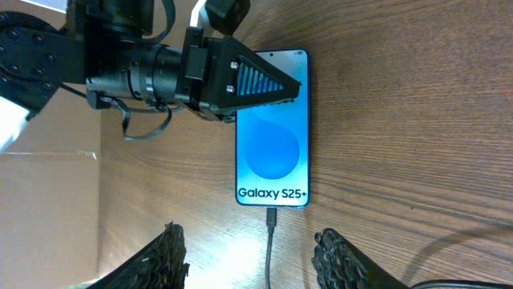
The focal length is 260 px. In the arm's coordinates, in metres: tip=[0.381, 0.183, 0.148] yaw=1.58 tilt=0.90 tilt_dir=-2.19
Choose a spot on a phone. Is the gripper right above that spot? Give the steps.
Phone: at (271, 125)
Going straight down, the gripper lands at: (396, 194)
Gap right in the image ≈ -0.110 m
Gap up in the image ≈ 0.062 m
Image right, in the arm's axes = (cos(yaw), sin(yaw)) = (cos(1.58), sin(1.58)) = (-0.009, 1.000)
Image up, in the arm's axes = (-sin(yaw), cos(yaw)) = (-1.000, -0.009)
Move = gap right * image right + gap up * image up = -0.110 * (-0.009, 1.000) + 0.062 * (-1.000, -0.009) = (-0.061, -0.111) m
New position = tip + move = (0.381, 0.183) + (-0.061, -0.111) = (0.320, 0.072) m
Length of the move = sqrt((-0.061)^2 + (-0.111)^2) = 0.127 m
Lined up (within 0.02 m)? 0.127 >= 0.02, so no
